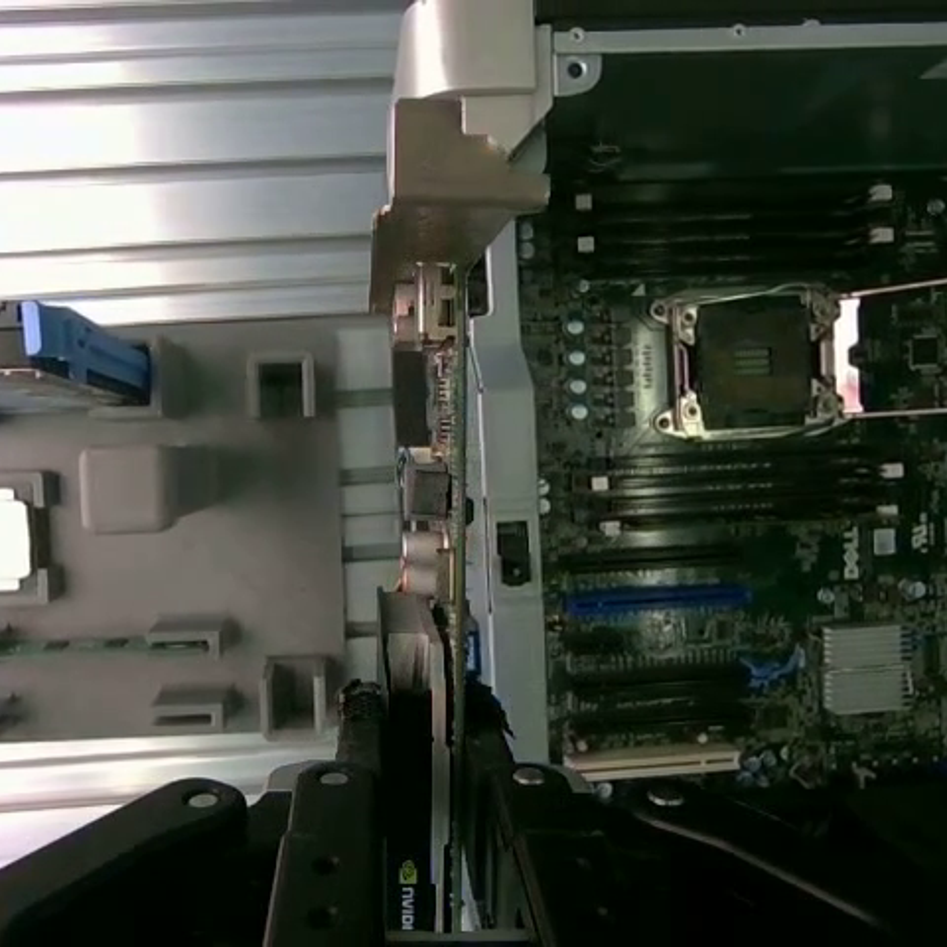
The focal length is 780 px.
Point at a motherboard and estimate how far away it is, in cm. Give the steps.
Position in the image: (770, 360)
Edge pixels: (768, 182), (768, 786)
Apparent size = 786 − 182 = 604 px
Real size ≈ 30.5 cm
Depth = focal length × real size ÷ apparent size = 780 × 30.5 ÷ 604 = 39.4 cm
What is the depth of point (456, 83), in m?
0.231
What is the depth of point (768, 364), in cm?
38.7
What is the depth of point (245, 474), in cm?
39.8
